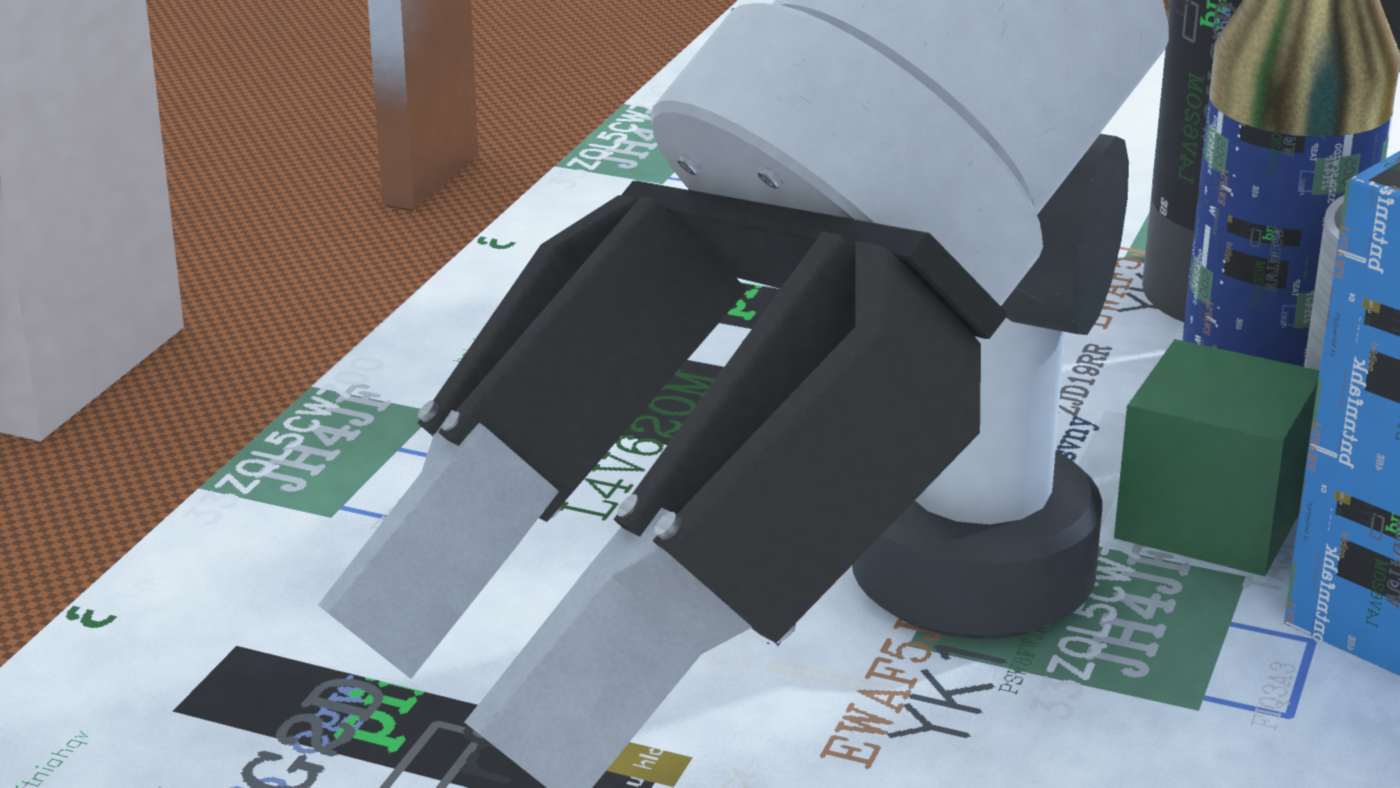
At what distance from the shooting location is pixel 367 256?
10.197 ft

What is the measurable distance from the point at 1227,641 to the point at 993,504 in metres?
0.088

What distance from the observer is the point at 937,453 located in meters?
0.391

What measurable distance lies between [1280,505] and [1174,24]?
0.712 feet

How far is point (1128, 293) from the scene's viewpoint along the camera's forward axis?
0.986 metres

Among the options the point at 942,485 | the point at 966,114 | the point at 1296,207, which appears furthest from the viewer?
the point at 1296,207

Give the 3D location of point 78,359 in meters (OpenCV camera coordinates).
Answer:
(-0.698, -0.039, 2.731)

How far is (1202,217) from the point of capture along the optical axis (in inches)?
34.69

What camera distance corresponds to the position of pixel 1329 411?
73.8 cm

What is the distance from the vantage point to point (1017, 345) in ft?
2.421

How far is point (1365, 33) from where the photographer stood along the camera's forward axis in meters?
0.830

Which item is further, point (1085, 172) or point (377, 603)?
point (1085, 172)

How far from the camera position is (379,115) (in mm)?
3173

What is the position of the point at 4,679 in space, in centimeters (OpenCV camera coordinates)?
(-21.6, 8.9, 75.4)

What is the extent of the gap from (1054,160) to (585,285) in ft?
0.314

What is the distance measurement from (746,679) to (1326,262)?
24.1 cm

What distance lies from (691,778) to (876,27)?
0.333 m

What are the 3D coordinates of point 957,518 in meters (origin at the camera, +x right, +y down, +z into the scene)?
(0.081, 0.039, 0.769)

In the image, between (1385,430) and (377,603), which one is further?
(1385,430)

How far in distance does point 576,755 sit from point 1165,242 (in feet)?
1.995

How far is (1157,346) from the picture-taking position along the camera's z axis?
946 millimetres

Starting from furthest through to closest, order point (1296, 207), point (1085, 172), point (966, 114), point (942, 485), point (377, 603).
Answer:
point (1296, 207)
point (942, 485)
point (1085, 172)
point (377, 603)
point (966, 114)
